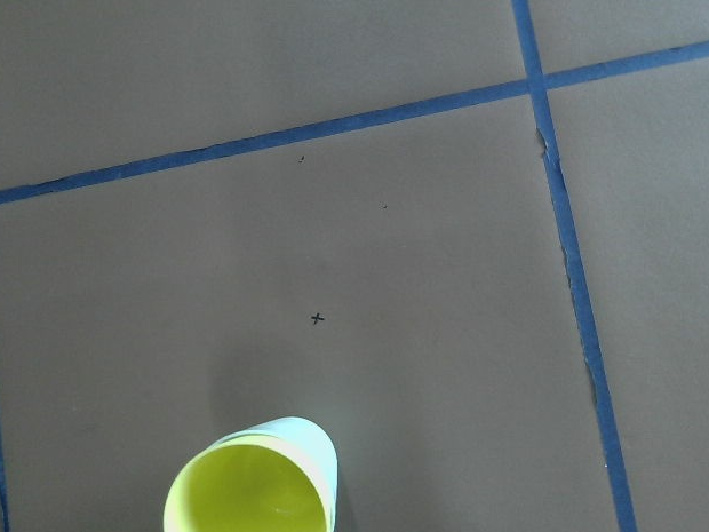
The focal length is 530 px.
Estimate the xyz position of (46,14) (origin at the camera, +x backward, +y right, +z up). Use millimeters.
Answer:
(-378, -222, 181)

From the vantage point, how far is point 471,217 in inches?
13.23

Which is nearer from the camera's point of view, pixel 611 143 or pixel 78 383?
pixel 611 143

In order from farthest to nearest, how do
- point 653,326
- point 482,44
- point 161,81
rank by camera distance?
point 161,81, point 482,44, point 653,326

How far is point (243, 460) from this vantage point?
0.328 metres

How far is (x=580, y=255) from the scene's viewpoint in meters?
0.327

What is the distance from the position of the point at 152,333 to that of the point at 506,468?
0.242 m

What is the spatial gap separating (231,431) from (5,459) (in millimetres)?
161

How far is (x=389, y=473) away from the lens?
331mm

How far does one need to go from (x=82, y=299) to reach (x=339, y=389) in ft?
0.609

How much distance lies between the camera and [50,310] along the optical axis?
362 mm

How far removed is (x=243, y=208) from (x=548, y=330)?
0.210 m

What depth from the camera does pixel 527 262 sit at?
1.084 feet

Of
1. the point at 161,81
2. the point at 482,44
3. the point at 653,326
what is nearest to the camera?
the point at 653,326

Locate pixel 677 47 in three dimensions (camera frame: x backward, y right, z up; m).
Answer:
(-0.329, 0.202, 0.137)

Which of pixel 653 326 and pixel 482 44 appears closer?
pixel 653 326

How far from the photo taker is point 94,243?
1.187ft

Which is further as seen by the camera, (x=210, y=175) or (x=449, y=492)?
(x=210, y=175)

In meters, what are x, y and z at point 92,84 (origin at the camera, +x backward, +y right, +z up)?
(-0.370, -0.184, 0.128)

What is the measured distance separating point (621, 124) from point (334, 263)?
20.0 cm

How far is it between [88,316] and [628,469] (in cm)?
35.8

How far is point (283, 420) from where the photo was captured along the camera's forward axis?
31.9 cm

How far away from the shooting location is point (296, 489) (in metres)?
0.329
